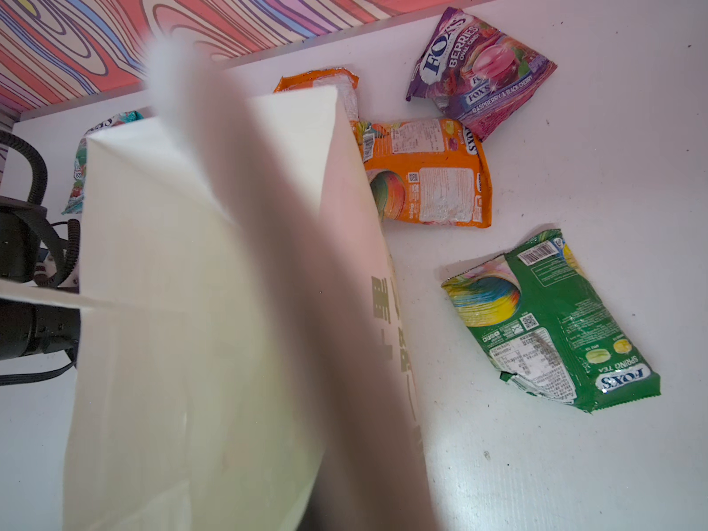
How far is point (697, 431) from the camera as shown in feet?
0.909

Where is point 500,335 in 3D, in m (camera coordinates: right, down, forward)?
(0.141, 0.063, 0.292)

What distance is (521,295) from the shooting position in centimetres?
29.6

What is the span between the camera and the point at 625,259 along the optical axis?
31.4 cm

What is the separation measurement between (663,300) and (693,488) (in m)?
0.153

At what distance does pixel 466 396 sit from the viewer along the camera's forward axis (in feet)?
1.043

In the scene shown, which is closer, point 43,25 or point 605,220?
point 605,220

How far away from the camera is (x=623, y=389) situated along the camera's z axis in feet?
0.900

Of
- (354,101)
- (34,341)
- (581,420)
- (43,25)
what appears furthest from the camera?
(43,25)

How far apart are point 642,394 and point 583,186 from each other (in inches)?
7.84

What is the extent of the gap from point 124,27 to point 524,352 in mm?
683

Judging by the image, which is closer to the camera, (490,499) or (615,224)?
(490,499)

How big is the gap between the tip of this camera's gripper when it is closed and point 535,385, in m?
0.255

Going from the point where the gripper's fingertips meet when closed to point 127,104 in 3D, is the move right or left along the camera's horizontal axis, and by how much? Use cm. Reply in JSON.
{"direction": "left", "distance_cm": 39.4}

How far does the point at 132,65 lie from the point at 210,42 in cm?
15.6

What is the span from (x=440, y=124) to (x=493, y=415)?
30.7 centimetres

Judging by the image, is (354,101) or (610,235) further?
(354,101)

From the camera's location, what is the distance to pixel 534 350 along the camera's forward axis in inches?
10.97

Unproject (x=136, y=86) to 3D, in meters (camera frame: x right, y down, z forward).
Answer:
(-0.395, -0.304, 0.526)

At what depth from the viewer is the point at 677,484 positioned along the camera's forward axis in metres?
0.273

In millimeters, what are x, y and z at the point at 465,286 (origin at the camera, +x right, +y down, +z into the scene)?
(117, 21, 318)

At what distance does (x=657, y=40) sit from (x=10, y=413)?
38.41 inches

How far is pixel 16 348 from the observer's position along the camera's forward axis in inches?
8.95

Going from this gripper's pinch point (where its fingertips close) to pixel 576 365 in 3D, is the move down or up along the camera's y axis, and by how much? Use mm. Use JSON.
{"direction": "down", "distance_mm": 35}

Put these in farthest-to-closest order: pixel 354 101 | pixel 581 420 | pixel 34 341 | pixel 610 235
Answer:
1. pixel 354 101
2. pixel 610 235
3. pixel 581 420
4. pixel 34 341

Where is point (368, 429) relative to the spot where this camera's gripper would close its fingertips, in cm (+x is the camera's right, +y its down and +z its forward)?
(1.1, 2.8, 5.8)

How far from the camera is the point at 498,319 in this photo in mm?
295
